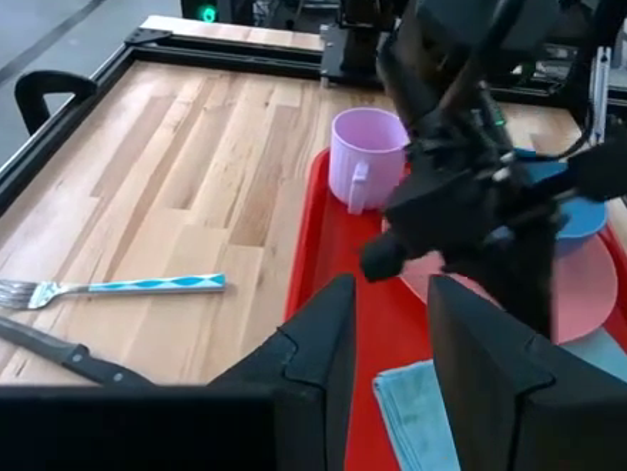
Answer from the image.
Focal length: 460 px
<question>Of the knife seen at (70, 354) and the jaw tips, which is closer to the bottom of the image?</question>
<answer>the knife seen at (70, 354)</answer>
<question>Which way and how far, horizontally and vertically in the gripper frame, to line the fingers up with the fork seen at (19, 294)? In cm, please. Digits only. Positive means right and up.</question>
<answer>(-31.3, -14.8)</answer>
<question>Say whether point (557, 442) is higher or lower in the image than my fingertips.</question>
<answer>lower</answer>
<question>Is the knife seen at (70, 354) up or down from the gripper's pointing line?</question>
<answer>down</answer>
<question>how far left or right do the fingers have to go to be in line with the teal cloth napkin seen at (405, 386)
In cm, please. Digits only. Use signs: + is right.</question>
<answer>2.9</answer>
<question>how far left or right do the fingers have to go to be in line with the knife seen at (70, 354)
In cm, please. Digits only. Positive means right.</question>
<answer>-24.0</answer>
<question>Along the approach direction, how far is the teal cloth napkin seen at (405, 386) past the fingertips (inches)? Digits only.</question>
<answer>8.3</answer>
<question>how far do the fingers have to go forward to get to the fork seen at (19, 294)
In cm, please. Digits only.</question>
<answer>26.3</answer>
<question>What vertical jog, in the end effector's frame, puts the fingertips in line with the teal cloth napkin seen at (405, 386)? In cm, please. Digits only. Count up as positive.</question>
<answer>-20.1</answer>
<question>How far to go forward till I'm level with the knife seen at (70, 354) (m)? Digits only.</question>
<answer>0.209</answer>
